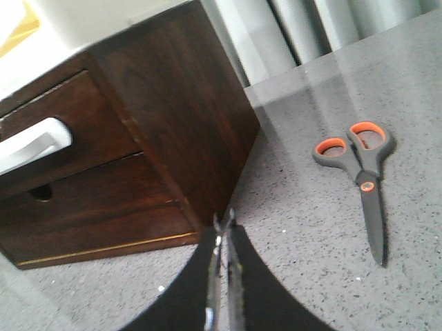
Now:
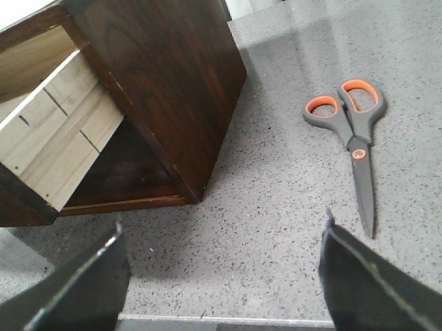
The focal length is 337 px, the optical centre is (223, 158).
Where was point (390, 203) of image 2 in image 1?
[401, 232]
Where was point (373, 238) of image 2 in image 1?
[384, 266]
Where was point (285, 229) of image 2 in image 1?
[294, 263]
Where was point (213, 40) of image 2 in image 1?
[226, 92]
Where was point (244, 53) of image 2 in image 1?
[259, 110]
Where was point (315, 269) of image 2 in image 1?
[324, 300]
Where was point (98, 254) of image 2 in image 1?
on the gripper
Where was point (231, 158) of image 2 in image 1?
[243, 199]
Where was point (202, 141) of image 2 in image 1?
[213, 181]
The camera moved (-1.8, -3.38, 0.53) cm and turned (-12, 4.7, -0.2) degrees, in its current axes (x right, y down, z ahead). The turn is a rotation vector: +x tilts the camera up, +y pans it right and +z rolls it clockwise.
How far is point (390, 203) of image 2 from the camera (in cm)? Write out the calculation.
In image 1: (401, 232)
Lens distortion: small
Corrected for the turn = (401, 232) rotated by (12, -4.7, 0.2) degrees = (363, 159)
Parallax in y = 159 − 203 = -44 px
Pixels from centre = 159 − 158 = 1 px
Depth = (focal length × move down − pixels from centre × move ahead) ÷ parallax = (337 × (-3.38) − 1 × 0.53) ÷ (-44) = (-1139.06 − 0.53) ÷ (-44) = -1139.59 ÷ (-44) = 25.9 cm
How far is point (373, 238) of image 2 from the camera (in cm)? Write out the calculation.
In image 1: (384, 266)
Lens distortion: small
Corrected for the turn = (384, 266) rotated by (12, -4.7, 0.2) degrees = (345, 190)
Parallax in y = 190 − 238 = -48 px
Pixels from centre = 190 − 158 = 32 px
Depth = (focal length × move down − pixels from centre × move ahead) ÷ parallax = (337 × (-3.38) − 32 × 0.53) ÷ (-48) = (-1139.06 − 16.96) ÷ (-48) = -1156.02 ÷ (-48) = 24.1 cm
